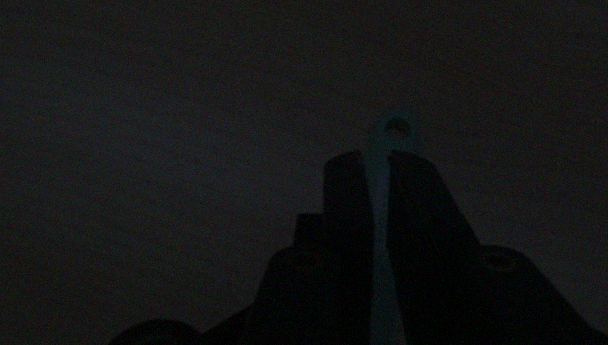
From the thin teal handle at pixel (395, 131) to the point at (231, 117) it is 5.5 cm.
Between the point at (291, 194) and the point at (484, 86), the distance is 7.6 cm.
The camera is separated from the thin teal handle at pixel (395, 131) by 14.8 cm.
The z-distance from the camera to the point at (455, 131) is 14.7 cm.
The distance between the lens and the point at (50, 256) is 14.2 cm.
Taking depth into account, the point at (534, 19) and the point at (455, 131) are 5.4 cm apart.
